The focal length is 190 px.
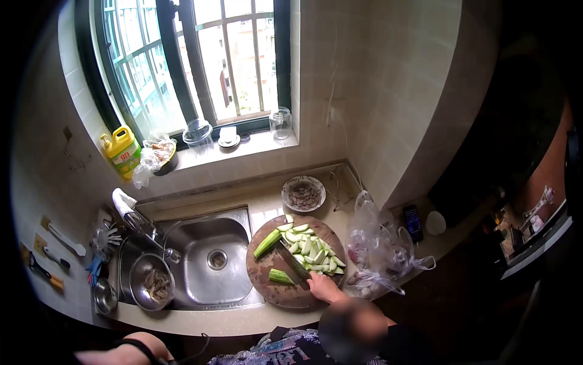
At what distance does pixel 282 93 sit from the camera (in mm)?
654

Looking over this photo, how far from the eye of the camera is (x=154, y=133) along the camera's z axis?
0.598m

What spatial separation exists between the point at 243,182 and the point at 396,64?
2.360ft

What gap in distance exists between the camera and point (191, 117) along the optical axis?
2.043ft

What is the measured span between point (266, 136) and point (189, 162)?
1.111 feet

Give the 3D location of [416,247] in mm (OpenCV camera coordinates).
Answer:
(505, 309, 615)

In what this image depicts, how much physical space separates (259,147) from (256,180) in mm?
155

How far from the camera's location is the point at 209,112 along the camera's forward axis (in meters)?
0.656

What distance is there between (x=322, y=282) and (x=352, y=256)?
20.0 centimetres

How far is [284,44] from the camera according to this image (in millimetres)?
514

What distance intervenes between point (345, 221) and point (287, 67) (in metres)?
0.613

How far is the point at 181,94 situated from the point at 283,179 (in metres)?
0.548

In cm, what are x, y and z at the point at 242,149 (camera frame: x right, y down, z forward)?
(-20.4, -9.1, 69.8)

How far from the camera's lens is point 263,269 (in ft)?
1.830

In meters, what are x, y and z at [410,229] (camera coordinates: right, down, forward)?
(0.474, 0.229, 0.637)

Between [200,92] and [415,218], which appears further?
[415,218]

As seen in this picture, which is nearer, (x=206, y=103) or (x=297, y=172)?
(x=206, y=103)

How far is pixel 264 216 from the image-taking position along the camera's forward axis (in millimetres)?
1561

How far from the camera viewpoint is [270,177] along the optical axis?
0.794 meters

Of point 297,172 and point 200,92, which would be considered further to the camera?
point 297,172

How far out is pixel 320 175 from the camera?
2.677 ft
